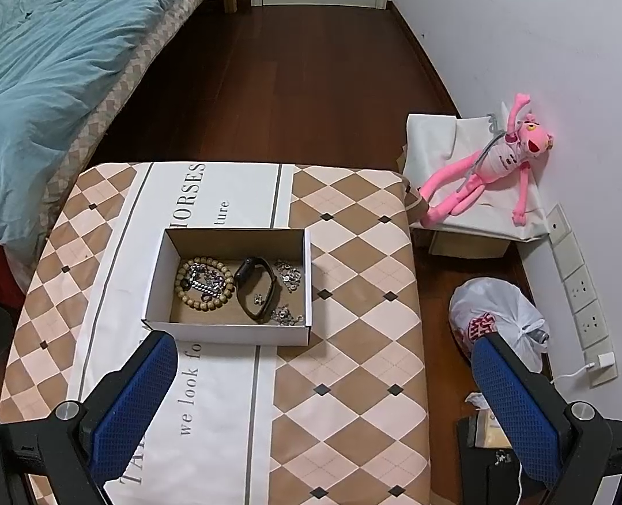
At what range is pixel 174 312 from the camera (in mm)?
421

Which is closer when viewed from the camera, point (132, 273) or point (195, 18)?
point (132, 273)

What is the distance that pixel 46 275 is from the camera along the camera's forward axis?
1.437 ft

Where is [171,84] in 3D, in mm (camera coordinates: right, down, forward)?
(-660, -774, 1439)

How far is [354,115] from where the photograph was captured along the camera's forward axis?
1337 mm

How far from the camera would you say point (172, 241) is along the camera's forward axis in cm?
42.8

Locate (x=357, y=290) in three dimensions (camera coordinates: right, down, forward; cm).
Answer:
(5.9, 4.9, 44.8)

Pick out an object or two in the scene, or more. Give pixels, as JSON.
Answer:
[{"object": "black band", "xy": [256, 288]}, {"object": "wooden bead bracelet", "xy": [206, 282]}]

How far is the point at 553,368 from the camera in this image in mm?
715

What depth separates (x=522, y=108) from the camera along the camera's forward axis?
0.757 metres

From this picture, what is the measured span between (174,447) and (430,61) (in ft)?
5.835

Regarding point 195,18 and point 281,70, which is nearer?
point 281,70

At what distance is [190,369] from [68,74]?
64.4 cm

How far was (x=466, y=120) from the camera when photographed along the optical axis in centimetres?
97.4

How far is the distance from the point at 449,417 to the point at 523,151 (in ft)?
2.209

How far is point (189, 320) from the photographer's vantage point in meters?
0.418

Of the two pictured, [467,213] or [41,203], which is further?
[467,213]

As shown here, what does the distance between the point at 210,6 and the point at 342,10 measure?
90.3 cm
